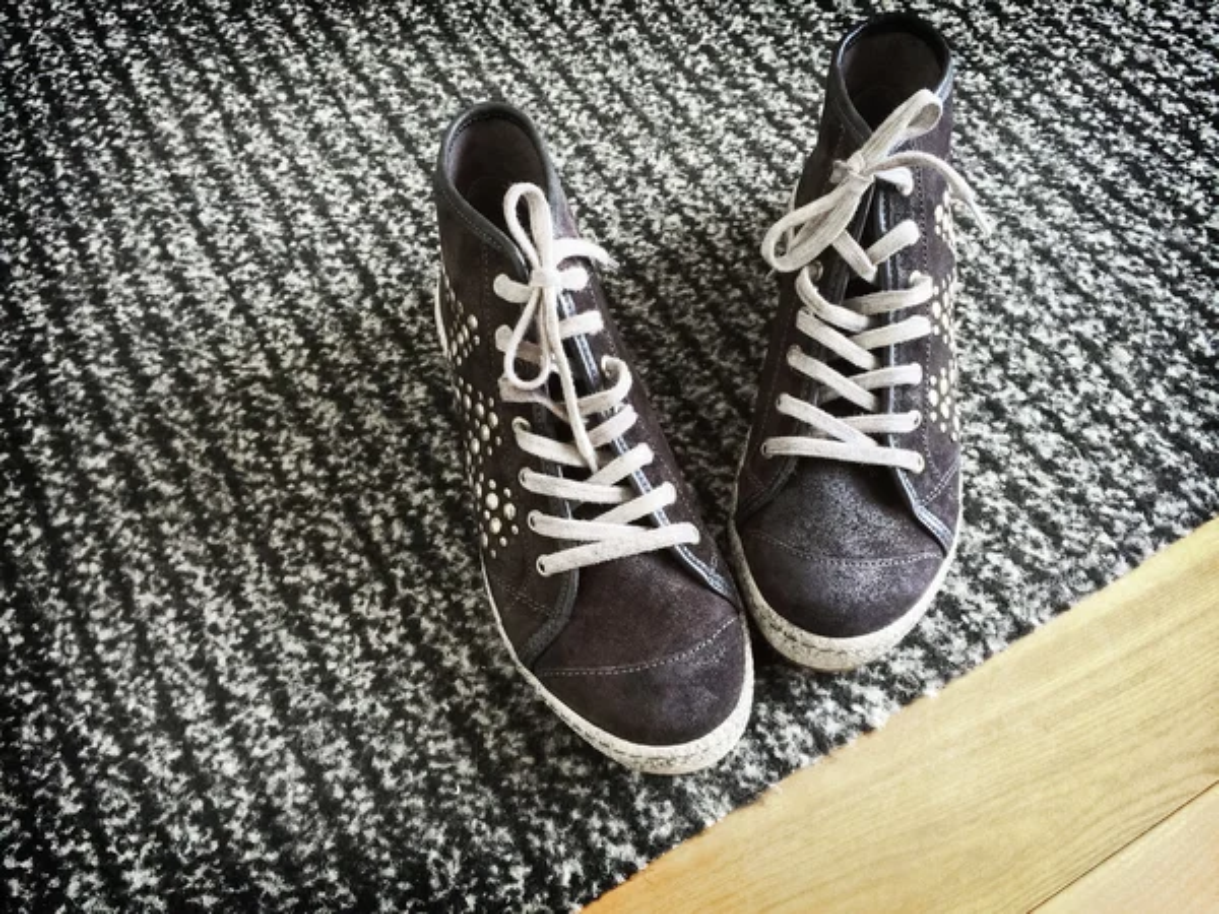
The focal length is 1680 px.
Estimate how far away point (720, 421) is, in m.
0.739
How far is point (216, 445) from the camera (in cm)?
74.7
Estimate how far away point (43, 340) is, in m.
0.785
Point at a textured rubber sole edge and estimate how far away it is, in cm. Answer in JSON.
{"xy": [620, 746], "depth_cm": 62.4}
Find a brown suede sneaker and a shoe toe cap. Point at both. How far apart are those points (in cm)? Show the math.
Brown suede sneaker: pixel (575, 470), depth ≈ 65.3 cm
Shoe toe cap: pixel (661, 689), depth ≈ 61.8 cm
Gap across the image ≈ 8.7 cm
Depth gap = 65.3 − 61.8 = 3.5 cm
Distance = √(gap across the image² + depth gap²) = √(8.7² + 3.5²) = 9.4 cm
